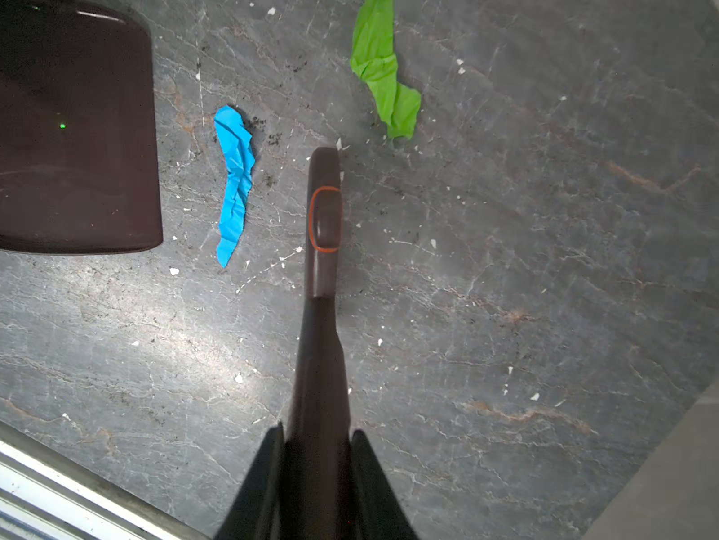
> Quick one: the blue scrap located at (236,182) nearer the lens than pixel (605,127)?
Yes
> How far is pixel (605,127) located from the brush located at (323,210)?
33.6 cm
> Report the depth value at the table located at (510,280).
33.7 cm
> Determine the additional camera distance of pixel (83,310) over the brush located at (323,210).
8.5 cm
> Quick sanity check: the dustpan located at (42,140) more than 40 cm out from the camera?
No
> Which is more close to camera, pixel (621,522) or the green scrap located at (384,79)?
The green scrap located at (384,79)
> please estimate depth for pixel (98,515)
25.7 cm
